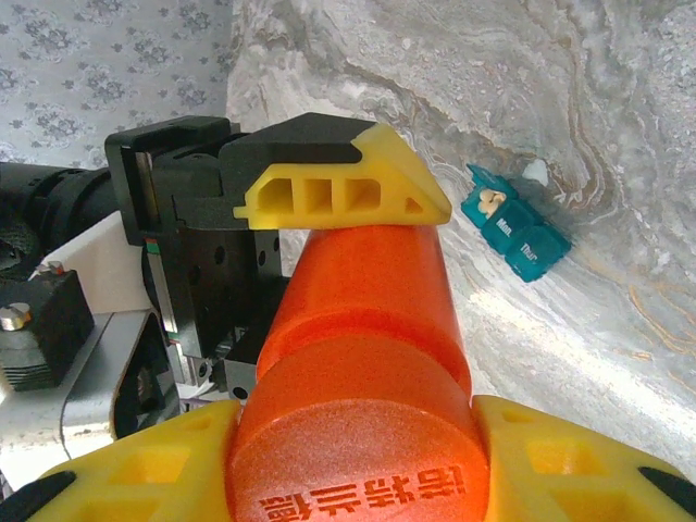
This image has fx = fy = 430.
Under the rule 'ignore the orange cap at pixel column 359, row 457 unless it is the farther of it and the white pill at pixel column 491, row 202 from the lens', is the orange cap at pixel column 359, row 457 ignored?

Yes

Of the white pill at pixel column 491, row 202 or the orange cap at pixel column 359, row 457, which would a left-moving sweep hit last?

The orange cap

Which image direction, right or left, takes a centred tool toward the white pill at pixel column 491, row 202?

Right

